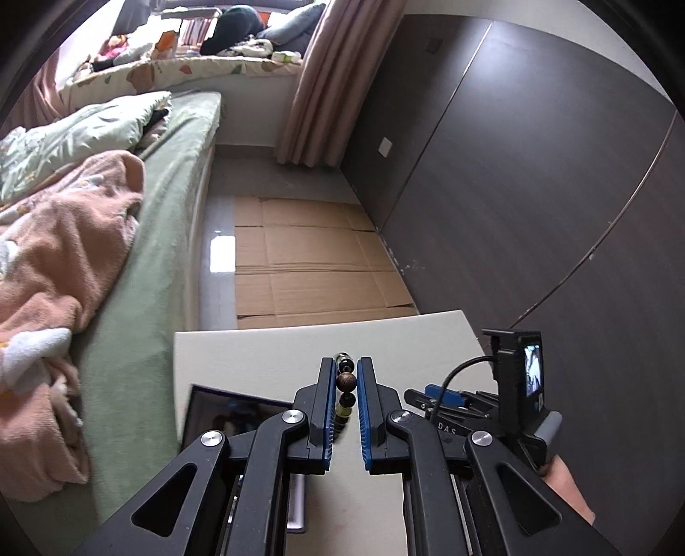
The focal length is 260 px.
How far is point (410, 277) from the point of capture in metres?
1.094

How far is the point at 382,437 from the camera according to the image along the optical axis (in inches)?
2.89

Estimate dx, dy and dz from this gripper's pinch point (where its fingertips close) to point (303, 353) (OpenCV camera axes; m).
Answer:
(-0.048, 0.031, 0.173)

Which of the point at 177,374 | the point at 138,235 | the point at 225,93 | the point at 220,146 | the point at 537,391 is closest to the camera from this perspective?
the point at 537,391

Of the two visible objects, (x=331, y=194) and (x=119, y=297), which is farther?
(x=331, y=194)

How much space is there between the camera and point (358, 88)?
1.116 m

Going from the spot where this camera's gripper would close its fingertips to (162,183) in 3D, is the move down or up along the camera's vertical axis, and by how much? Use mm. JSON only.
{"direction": "up", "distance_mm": 265}

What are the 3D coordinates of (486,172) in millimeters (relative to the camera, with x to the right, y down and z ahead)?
(455, -402, 690)

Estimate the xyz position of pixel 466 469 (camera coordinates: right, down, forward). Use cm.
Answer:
(3.7, 5.2, 6.1)

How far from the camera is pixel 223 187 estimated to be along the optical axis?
1.167 meters

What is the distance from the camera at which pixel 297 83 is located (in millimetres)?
1019

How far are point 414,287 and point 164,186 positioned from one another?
37.43 inches

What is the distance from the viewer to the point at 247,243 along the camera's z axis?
0.987 metres

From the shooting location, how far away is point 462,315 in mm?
430

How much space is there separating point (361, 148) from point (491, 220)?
3.278 ft

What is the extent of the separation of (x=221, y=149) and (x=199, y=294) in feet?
3.411

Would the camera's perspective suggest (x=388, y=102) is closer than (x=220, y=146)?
Yes

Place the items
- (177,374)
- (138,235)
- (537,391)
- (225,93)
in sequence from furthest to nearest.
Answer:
(225,93) > (138,235) > (177,374) > (537,391)

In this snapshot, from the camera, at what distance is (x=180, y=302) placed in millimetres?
368

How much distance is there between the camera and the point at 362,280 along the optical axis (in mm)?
1058

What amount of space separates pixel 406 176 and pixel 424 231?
0.931 ft

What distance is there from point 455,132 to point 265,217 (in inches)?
34.50

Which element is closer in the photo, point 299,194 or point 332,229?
point 332,229

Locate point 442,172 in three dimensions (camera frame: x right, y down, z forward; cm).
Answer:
(36.8, -47.2, 86.3)

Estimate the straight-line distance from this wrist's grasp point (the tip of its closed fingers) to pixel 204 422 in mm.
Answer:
163

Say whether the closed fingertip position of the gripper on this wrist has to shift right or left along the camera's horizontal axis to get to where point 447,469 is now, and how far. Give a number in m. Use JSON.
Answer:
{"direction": "right", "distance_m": 0.027}

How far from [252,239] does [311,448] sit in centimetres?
104.7
